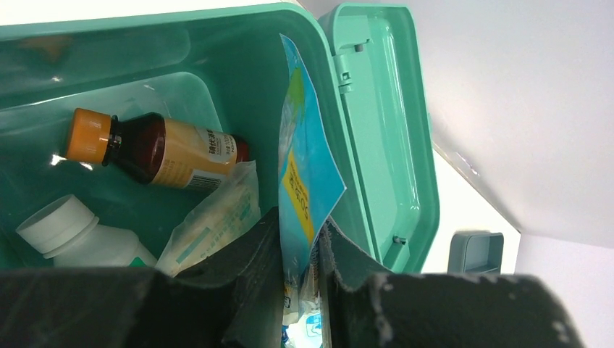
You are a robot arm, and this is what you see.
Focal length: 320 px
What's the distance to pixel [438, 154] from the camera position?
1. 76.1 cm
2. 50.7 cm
2. 50.7 cm
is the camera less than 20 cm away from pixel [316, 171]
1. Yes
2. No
1. Yes
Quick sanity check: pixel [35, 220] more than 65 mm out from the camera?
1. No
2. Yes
2. Yes
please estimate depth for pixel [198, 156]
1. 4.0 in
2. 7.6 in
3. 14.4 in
2. 7.6 in
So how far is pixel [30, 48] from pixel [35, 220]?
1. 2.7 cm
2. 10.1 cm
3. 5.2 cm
2. 10.1 cm
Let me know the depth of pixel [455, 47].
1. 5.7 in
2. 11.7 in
2. 11.7 in
